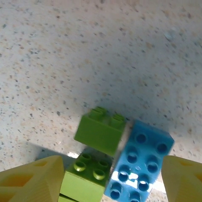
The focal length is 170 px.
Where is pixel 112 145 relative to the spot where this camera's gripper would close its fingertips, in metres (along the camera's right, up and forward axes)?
(0.002, 0.005, 0.021)

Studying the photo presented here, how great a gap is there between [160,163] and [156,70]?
72 mm

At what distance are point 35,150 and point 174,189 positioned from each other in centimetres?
13.1

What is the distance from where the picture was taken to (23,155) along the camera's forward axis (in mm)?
164

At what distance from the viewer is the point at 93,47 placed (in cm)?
14.2

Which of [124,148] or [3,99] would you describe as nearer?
[124,148]

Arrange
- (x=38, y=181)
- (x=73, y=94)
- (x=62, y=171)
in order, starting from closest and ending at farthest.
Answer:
(x=38, y=181) → (x=62, y=171) → (x=73, y=94)

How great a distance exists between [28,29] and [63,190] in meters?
0.141

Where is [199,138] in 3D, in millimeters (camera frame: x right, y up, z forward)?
(80, -30, 129)

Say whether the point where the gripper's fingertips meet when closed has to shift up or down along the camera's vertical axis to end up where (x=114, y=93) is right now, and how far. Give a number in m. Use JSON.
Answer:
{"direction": "up", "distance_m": 0.042}

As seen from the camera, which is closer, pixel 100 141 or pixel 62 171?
pixel 62 171

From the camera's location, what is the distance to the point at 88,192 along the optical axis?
0.391ft

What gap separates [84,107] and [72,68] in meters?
0.036

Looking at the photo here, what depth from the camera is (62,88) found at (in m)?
0.151

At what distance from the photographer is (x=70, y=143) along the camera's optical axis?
15.3cm

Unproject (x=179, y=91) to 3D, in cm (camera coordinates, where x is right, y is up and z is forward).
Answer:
(6.3, 0.8, 13.0)

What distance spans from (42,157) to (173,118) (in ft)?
0.413

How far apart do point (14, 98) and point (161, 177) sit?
15.4 centimetres

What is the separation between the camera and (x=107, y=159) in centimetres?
14.7

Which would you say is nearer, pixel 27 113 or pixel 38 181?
pixel 38 181

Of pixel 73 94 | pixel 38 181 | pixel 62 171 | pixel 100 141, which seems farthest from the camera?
pixel 73 94

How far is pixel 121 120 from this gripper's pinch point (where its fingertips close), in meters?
0.040

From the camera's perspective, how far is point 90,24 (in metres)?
0.142

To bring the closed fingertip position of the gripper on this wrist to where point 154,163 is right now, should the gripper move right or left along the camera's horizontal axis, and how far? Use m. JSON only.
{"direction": "right", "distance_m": 0.032}

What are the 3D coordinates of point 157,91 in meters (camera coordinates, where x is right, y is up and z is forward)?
(0.047, 0.008, 0.134)

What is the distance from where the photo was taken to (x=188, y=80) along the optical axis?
0.421 feet

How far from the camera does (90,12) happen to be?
0.141 meters
